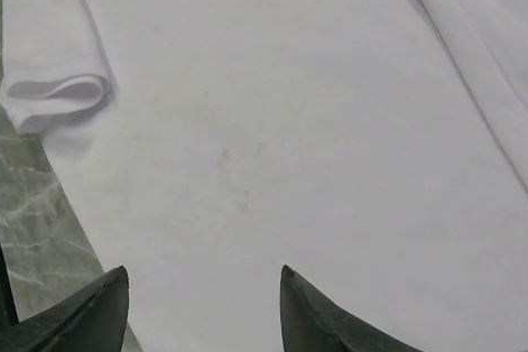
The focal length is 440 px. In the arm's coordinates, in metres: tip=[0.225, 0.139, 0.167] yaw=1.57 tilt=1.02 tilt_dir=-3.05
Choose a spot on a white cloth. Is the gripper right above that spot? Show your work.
White cloth: at (296, 121)
Where the gripper would land: (247, 282)
Gap right in the image ≈ 0.035 m
Gap up in the image ≈ 0.113 m
Image right, in the arm's axes = (cos(yaw), sin(yaw)) = (cos(1.57), sin(1.57)) = (0.001, 1.000)
Image up, in the arm's axes = (-sin(yaw), cos(yaw)) = (-1.000, 0.001)
Move = gap right × image right + gap up × image up = 0.035 × (0.001, 1.000) + 0.113 × (-1.000, 0.001) = (-0.113, 0.035) m
Goal = tip + move = (0.225, 0.139) + (-0.113, 0.035) = (0.112, 0.174) m
Length of the move = √((-0.113)² + 0.035²) = 0.118 m
Lined up (within 0.02 m)? 0.118 ≥ 0.02, so no
